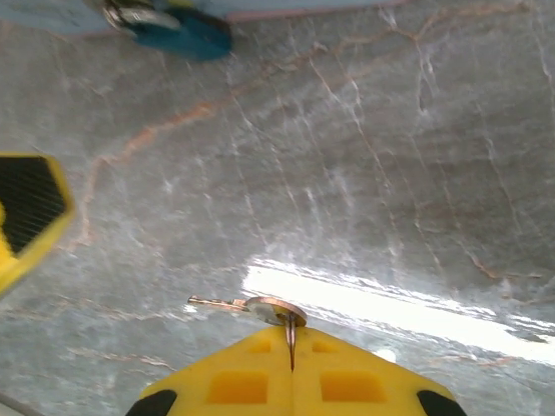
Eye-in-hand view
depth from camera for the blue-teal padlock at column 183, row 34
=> 12.9 centimetres
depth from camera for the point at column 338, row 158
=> 13.7 centimetres
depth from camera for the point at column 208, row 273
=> 17.4 centimetres
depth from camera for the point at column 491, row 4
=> 10.7 centimetres
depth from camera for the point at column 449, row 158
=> 12.0 centimetres
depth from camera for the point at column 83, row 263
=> 21.3 centimetres
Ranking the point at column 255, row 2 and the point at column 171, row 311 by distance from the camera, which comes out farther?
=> The point at column 171, row 311
